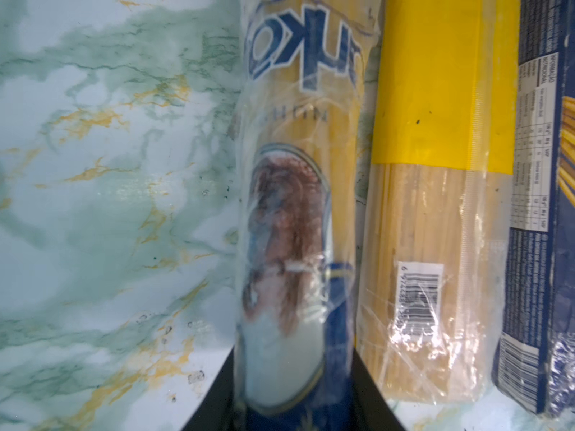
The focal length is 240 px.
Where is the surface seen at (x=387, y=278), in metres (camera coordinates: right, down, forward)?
(0.053, 0.031, 0.130)

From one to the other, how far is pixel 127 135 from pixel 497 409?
316 mm

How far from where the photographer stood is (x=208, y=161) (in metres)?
0.127

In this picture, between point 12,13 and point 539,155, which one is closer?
point 12,13

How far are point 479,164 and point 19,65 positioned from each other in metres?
0.226

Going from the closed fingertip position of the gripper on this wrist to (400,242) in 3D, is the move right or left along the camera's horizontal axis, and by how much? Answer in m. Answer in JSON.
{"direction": "right", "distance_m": 0.059}

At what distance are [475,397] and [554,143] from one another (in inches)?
5.78

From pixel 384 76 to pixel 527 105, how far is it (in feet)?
0.338

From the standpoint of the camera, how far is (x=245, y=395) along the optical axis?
0.194ft

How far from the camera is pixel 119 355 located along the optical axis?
0.128 metres

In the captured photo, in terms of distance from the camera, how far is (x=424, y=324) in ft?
0.426

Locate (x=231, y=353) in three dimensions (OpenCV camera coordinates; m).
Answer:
(-0.017, 0.040, 0.078)

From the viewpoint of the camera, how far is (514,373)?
17.0cm

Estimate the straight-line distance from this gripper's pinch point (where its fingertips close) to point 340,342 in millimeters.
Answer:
42

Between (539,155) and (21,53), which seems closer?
(21,53)

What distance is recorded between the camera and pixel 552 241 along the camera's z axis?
14.9 centimetres

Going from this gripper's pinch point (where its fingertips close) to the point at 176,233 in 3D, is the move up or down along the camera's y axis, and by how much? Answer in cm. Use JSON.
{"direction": "up", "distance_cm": 3.7}

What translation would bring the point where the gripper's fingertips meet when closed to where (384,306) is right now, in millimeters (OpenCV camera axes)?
(51, -1, 32)

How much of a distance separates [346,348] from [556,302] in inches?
6.82

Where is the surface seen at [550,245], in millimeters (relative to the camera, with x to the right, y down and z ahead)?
(162, 17, 149)

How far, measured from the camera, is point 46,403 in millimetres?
123

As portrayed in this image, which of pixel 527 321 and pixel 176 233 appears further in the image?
pixel 527 321

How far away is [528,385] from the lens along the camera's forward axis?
164 millimetres

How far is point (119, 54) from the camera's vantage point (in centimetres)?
11.2

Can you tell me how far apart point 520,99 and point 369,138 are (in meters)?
0.106
